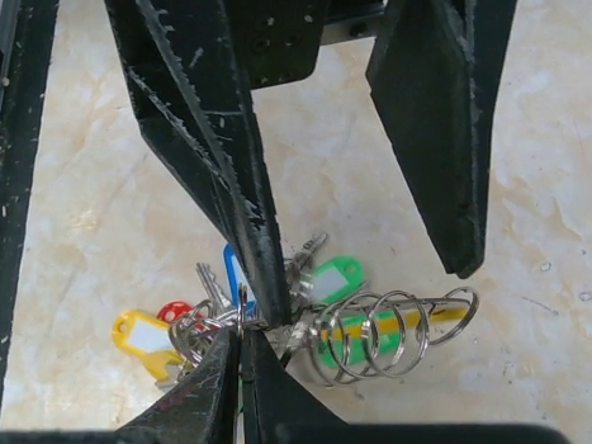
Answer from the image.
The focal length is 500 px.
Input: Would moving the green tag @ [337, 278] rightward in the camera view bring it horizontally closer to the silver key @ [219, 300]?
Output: No
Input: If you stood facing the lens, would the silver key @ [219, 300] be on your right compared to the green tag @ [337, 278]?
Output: Yes
